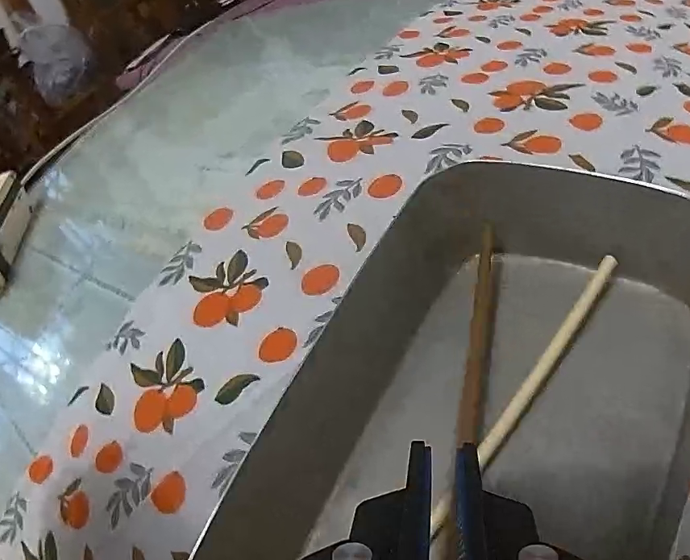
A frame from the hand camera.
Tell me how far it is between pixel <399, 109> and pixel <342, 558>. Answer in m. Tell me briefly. Approximately 0.333 meters.
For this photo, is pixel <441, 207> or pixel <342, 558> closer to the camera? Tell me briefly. It's pixel <342, 558>.
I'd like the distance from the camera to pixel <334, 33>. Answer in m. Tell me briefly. It's roughly 0.545 meters from the lens.
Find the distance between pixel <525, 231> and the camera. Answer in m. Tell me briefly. 0.206 meters or so.
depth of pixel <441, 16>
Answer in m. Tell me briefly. Maybe 0.471 meters.
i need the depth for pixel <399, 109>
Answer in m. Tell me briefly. 0.355 meters, roughly.
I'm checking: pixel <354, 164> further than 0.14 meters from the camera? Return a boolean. True
